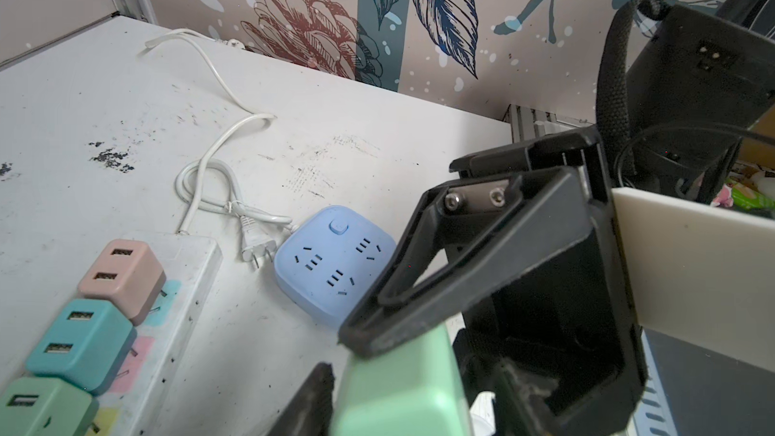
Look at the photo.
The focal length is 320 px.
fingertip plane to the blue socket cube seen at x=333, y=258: 7.3 in.
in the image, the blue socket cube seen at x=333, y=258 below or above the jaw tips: Above.
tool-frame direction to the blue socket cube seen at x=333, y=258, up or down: Down.
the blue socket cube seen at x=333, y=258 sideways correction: Left: 2.8 in.
